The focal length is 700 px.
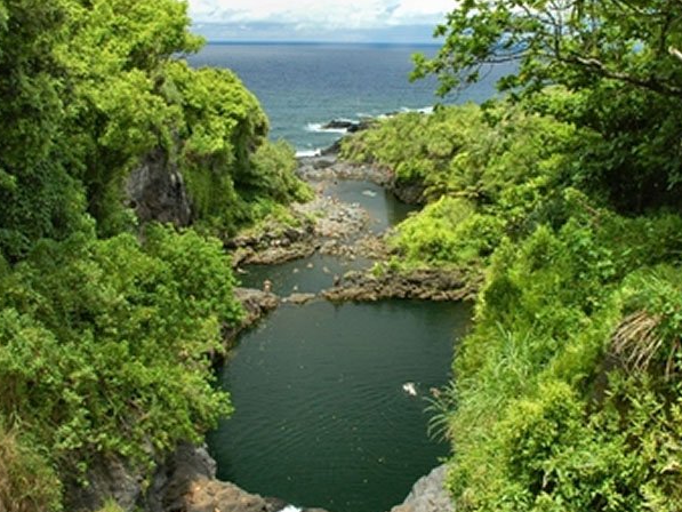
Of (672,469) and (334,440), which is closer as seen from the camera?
(672,469)

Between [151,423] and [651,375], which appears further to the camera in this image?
[151,423]

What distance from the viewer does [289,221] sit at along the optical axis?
145ft

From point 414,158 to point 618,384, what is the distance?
45.3 metres

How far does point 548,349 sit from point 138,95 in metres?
15.6

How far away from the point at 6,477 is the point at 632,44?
14717 mm

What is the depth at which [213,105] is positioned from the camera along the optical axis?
41.8 meters

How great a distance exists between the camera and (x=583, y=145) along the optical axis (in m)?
16.6

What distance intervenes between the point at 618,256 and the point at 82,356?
10126 millimetres

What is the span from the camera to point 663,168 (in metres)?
14.6

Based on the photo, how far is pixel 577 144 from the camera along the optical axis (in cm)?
1688

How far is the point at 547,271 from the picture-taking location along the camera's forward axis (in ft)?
46.2

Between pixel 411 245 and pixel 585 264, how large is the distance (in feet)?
81.2

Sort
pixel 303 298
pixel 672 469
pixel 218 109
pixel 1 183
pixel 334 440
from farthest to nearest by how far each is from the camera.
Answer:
pixel 218 109
pixel 303 298
pixel 334 440
pixel 1 183
pixel 672 469

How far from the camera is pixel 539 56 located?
1431 centimetres

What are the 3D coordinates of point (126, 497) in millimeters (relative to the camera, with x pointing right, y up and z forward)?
(-4177, -4699, 14016)

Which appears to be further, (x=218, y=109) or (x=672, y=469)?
(x=218, y=109)

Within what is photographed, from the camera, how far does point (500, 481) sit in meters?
9.87

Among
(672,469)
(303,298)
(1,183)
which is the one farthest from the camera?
(303,298)

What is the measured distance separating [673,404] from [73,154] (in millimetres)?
15449

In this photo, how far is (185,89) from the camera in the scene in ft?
130

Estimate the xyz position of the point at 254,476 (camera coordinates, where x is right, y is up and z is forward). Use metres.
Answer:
(-2.53, -6.42, 20.90)

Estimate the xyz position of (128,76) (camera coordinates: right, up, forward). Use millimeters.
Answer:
(-7831, 6647, 25941)
